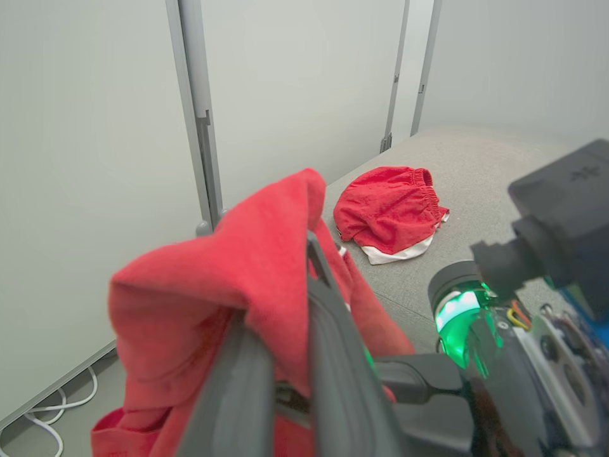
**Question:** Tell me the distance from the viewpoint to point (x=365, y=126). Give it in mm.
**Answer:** 1312 millimeters

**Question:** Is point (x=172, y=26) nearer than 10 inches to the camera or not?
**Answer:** no

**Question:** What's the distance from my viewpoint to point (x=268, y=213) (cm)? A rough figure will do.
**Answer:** 9 centimeters

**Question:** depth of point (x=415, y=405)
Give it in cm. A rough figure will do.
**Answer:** 11 centimeters

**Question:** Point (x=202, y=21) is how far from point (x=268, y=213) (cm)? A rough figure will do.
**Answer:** 67 centimeters

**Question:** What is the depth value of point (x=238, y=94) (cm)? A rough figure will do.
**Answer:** 73 centimeters

